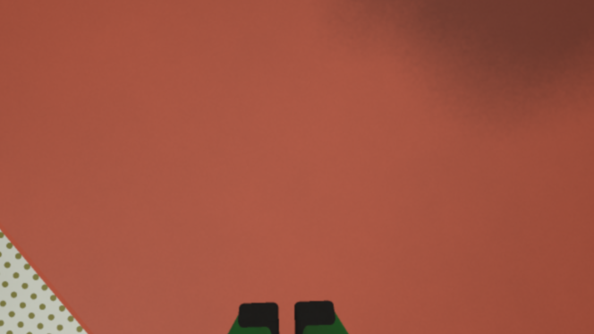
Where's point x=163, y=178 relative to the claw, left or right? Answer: left
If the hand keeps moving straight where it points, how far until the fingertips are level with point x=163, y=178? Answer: roughly 3.1 inches
